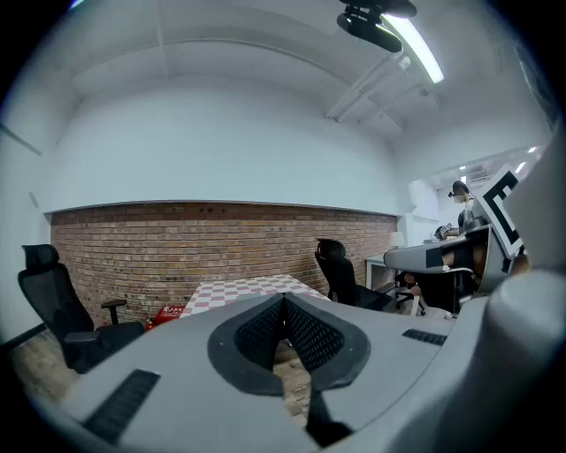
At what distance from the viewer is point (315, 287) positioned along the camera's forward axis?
139.4cm

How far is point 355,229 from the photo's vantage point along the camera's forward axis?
169.0cm

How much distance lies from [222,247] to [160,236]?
1.840 ft

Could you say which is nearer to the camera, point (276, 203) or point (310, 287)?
point (276, 203)

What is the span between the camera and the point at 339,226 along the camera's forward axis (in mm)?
1579

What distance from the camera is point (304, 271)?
1.36 meters

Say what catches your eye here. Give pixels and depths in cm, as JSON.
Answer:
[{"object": "checked table", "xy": [244, 287], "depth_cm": 94.9}]

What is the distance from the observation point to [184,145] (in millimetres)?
896

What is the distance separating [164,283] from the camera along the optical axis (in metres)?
0.89

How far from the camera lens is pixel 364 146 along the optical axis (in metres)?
1.78

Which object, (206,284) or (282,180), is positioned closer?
(206,284)

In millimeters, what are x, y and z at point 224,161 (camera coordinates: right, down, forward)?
(-488, -574, 1018)

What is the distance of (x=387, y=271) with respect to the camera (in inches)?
77.02

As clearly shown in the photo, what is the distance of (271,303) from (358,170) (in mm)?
2079

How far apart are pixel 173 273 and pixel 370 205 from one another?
2.38 metres

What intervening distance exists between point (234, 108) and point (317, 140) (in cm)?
99.6

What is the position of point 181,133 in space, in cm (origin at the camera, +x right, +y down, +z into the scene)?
(-89.6, -86.1, 88.3)

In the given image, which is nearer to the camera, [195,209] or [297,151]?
[195,209]
